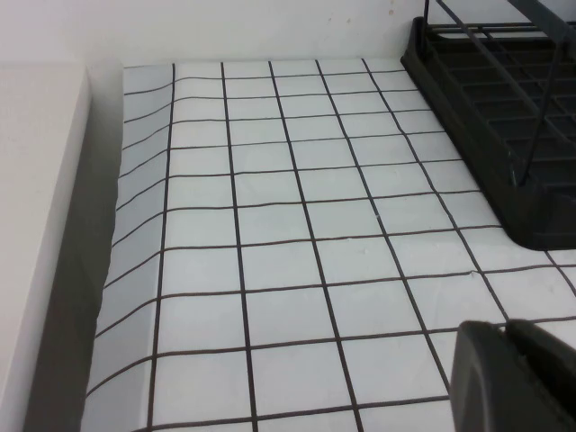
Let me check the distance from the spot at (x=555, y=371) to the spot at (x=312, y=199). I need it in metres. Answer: 0.311 metres
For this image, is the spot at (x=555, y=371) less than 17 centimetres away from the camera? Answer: yes
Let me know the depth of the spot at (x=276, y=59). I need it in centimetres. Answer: 58.2 centimetres
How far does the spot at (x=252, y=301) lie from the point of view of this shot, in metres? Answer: 0.322 metres
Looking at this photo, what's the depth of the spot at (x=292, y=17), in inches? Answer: 21.8 inches
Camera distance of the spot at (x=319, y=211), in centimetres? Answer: 38.8 centimetres
